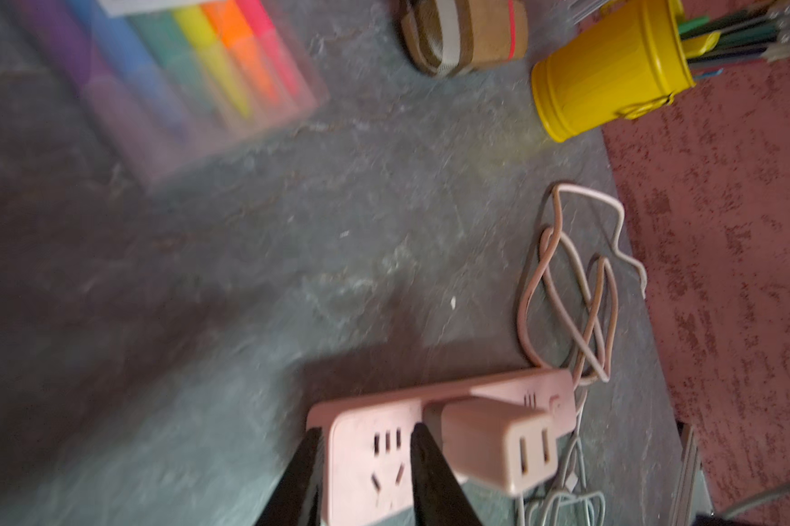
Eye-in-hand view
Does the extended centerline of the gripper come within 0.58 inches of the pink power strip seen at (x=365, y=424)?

no

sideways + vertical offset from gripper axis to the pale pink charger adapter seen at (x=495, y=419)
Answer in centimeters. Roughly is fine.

5 centimeters to the right; 2 centimeters down

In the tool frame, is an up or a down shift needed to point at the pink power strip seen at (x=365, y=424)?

down

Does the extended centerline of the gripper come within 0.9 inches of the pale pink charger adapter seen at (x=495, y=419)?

no

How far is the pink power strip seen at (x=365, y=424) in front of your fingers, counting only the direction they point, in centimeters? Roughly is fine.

roughly 3 centimeters

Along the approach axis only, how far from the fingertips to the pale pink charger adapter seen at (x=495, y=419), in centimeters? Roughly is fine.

roughly 2 centimeters

